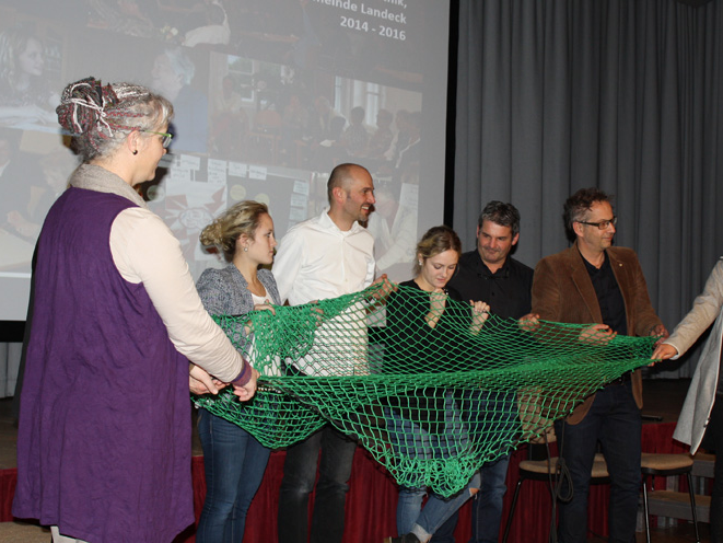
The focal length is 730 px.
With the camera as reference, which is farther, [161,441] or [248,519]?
[248,519]

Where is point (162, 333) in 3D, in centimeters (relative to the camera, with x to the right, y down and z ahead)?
(-48, 15, 179)

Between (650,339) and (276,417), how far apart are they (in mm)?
1630

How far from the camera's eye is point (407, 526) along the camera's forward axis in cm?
312

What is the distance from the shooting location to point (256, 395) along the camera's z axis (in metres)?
2.59

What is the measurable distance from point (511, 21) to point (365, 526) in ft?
15.6

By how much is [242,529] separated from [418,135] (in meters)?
3.43

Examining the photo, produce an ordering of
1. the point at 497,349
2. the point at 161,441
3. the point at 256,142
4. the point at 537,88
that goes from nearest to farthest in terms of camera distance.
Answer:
the point at 161,441 < the point at 497,349 < the point at 256,142 < the point at 537,88

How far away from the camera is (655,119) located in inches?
289

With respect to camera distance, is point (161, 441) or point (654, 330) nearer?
point (161, 441)

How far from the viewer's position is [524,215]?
21.8ft

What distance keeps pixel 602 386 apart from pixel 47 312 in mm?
2237

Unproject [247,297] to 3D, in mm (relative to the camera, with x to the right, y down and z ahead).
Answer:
(-443, 100, 2900)

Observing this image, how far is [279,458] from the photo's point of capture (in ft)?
11.8

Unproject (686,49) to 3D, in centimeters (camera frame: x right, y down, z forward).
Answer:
(345, -235, 759)

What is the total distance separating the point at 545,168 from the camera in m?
6.78

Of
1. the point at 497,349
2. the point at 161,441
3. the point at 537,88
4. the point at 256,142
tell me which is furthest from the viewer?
the point at 537,88

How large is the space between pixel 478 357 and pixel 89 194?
193 cm

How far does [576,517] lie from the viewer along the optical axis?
3.26 meters

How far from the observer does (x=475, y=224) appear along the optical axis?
6.34 meters

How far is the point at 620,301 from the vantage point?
344 cm

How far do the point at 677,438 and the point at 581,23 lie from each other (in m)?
4.75
